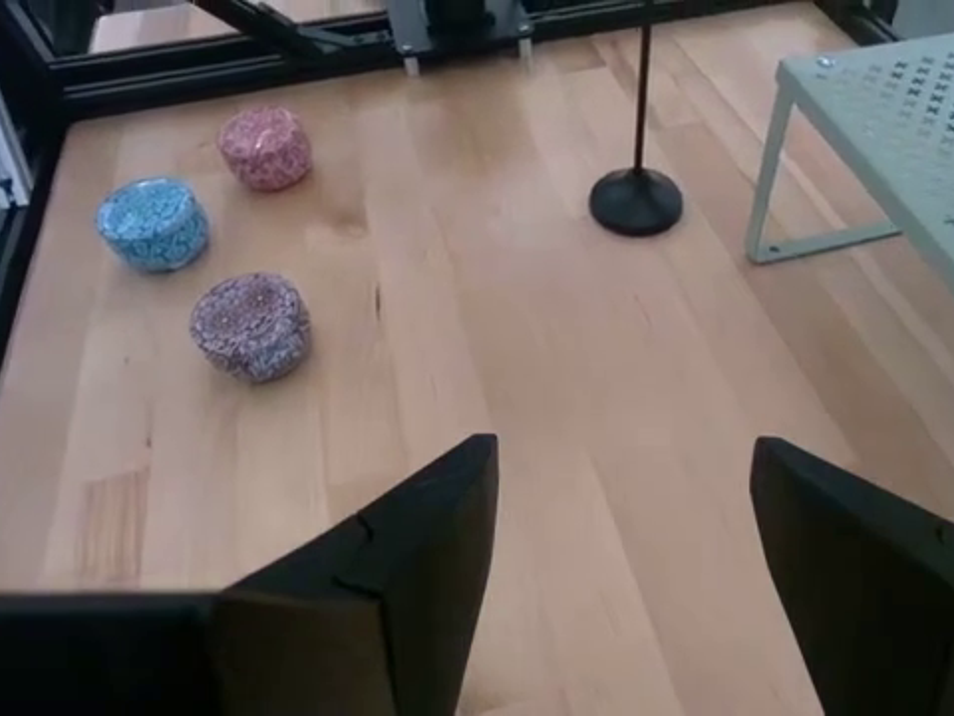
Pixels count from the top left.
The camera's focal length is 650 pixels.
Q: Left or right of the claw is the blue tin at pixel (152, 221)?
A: left
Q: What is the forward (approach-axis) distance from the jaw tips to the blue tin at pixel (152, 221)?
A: 12.9in
